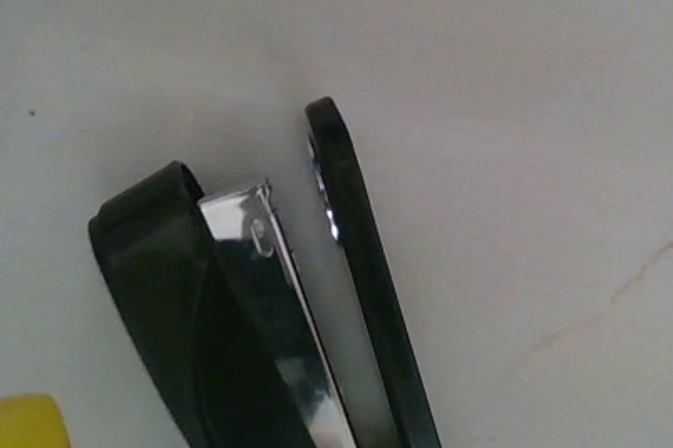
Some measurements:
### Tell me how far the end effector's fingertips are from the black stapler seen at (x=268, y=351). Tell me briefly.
About 6.2 centimetres straight-line.

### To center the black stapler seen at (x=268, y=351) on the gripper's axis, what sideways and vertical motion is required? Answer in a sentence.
Shift 2.8 centimetres to the left and 2.7 centimetres down.

